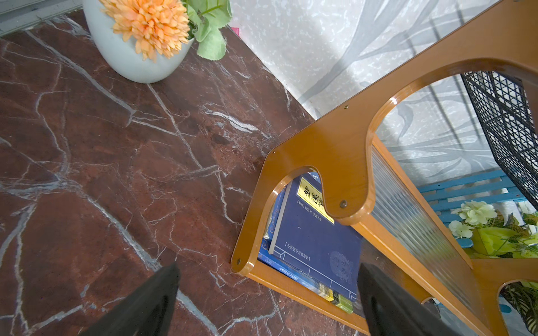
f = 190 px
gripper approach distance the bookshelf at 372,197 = 6 centimetres.
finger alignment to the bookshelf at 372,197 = 8 centimetres to the right / 0 centimetres up.
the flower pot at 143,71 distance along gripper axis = 17 centimetres.
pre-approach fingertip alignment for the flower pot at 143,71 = 14 centimetres to the left / 8 centimetres up.
